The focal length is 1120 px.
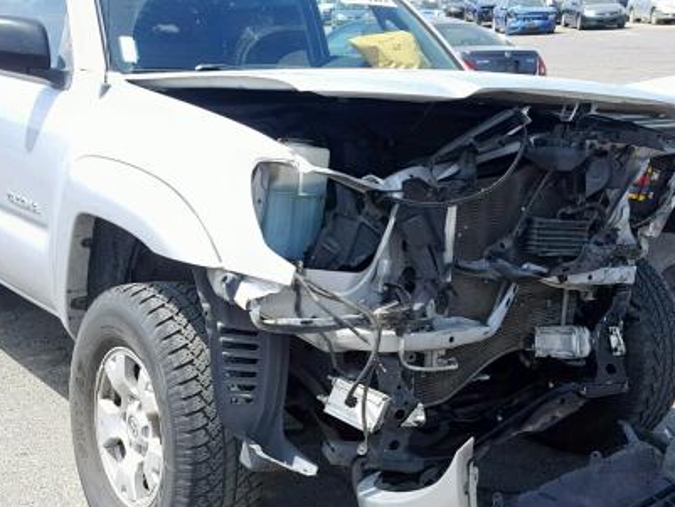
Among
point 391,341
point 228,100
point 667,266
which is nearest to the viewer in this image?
point 391,341

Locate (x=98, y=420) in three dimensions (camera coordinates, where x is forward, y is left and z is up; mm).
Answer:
(3822, 821, -572)

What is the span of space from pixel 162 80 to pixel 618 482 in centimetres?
209

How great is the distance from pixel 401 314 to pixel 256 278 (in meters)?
0.42

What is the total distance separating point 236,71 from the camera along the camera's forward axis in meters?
3.93

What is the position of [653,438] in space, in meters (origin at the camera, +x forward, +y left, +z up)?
(4.16, -1.17, -0.68)

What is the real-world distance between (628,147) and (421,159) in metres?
0.66

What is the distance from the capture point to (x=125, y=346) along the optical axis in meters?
3.63

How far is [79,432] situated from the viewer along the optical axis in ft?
12.7

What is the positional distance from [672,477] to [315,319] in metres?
1.82

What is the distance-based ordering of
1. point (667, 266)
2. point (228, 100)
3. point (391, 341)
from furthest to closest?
1. point (667, 266)
2. point (228, 100)
3. point (391, 341)

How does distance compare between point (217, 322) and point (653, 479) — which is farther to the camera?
point (653, 479)

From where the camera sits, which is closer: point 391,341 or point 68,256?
point 391,341

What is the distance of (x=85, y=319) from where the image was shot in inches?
150

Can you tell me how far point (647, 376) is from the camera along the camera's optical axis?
429 cm

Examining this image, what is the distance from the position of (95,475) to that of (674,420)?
2.70m

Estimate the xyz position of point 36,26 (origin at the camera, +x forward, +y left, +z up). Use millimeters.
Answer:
(4077, 1096, 827)

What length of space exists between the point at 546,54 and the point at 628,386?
28633 mm

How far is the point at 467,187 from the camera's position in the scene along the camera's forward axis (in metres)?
3.37

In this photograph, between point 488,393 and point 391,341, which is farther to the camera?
point 488,393

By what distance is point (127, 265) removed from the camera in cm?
400

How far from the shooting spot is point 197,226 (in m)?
3.20

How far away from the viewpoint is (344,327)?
3.10m
